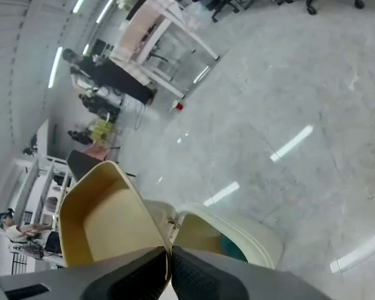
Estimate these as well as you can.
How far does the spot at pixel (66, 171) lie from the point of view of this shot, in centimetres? I'd say 245.7 centimetres.
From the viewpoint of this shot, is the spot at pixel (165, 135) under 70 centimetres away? nope
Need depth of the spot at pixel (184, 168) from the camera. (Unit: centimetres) Depth: 96.4 centimetres.
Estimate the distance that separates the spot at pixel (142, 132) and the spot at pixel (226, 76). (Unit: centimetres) Around 137.1 centimetres.
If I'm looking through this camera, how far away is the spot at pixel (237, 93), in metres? Estimated at 0.871 metres.
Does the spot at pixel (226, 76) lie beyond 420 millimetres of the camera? yep
